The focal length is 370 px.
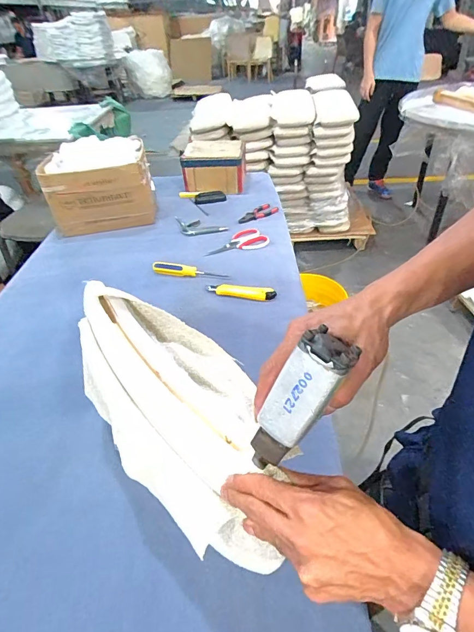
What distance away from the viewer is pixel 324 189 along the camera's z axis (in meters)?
2.24

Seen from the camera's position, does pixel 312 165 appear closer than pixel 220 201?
No

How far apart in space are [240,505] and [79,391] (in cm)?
43.7

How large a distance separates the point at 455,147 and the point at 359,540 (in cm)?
223.7

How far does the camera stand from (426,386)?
4.823ft

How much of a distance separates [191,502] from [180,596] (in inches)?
5.39

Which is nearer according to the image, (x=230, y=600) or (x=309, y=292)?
(x=230, y=600)

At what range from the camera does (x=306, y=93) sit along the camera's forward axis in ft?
7.00

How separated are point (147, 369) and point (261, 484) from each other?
7.76 inches

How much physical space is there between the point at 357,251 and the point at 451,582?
7.676 ft

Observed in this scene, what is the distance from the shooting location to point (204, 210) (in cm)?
127.8

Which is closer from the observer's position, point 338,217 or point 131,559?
point 131,559

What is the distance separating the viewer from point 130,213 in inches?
45.31

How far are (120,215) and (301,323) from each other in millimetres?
986

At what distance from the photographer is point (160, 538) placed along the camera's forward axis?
0.46 metres

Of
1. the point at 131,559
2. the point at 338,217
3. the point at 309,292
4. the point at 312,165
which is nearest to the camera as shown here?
the point at 131,559

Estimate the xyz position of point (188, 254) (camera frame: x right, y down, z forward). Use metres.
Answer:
(-0.135, -0.172, 1.025)

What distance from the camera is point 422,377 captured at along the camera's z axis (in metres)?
1.48

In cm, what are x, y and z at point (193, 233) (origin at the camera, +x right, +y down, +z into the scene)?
(-13.5, -25.3, 112.4)

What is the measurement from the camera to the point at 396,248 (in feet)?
8.07

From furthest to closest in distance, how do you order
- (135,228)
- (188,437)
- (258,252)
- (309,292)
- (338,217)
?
(338,217)
(309,292)
(135,228)
(258,252)
(188,437)

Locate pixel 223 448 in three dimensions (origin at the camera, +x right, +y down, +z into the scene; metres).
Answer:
(-0.014, 0.132, 0.364)

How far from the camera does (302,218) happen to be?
2363 millimetres
